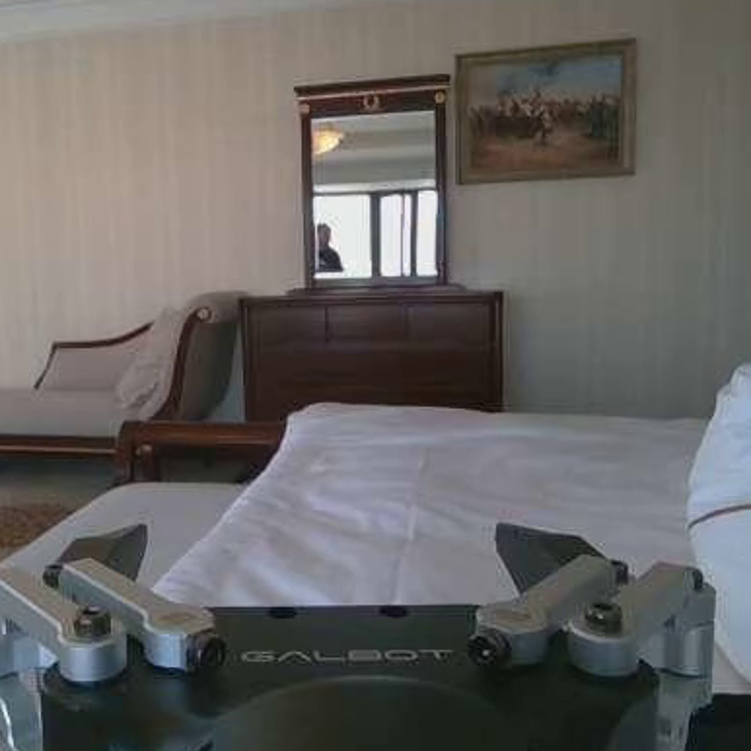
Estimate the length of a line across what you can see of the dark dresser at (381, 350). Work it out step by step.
Real size: about 113.1 cm
Edges: (245, 357), (503, 345)
Size in pixels = sqrt((503 - 245)^2 + (357 - 345)^2) = 258 px
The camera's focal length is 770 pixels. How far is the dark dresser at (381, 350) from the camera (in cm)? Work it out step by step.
Depth = focal length * real size / size in pixels = 770 * 113.1 / 258 = 337.5 cm
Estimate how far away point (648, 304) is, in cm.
353.7
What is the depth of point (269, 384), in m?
3.47
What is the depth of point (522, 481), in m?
1.22
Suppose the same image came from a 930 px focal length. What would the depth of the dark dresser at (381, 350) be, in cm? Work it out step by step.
Depth = focal length * real size / size in pixels = 930 * 113.1 / 258 = 407.7 cm
